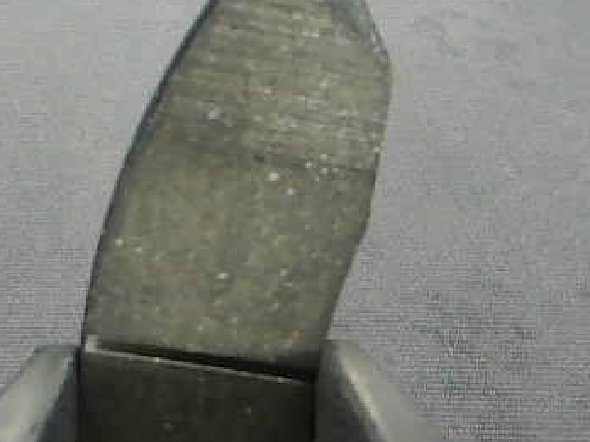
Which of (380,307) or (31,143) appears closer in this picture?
(380,307)

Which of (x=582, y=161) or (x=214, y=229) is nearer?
(x=214, y=229)

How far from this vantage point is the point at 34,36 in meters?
0.495

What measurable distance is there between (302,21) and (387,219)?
1.007ft

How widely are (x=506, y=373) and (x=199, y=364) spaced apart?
0.265 metres

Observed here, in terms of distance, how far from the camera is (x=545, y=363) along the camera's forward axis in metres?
0.362

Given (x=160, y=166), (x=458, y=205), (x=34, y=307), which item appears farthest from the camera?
(x=458, y=205)

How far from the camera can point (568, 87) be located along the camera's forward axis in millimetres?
498

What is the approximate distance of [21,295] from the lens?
0.359 metres

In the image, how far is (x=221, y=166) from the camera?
0.112 metres

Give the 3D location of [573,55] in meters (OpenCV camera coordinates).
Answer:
(0.164, -0.099, 0.520)

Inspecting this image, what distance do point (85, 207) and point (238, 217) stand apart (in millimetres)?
301

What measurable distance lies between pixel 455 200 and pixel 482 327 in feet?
0.253

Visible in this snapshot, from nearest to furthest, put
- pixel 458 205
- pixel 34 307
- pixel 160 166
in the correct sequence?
pixel 160 166 → pixel 34 307 → pixel 458 205

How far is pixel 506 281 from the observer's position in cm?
39.0

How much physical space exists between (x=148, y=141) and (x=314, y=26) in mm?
27

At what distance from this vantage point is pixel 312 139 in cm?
11.2

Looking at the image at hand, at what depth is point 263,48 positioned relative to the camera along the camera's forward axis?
0.109 meters

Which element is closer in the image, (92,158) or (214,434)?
(214,434)

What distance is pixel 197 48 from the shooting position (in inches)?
4.27

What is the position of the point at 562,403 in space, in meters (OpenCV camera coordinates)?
(0.104, 0.072, 0.349)

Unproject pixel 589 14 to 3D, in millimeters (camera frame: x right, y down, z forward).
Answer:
(183, -131, 553)
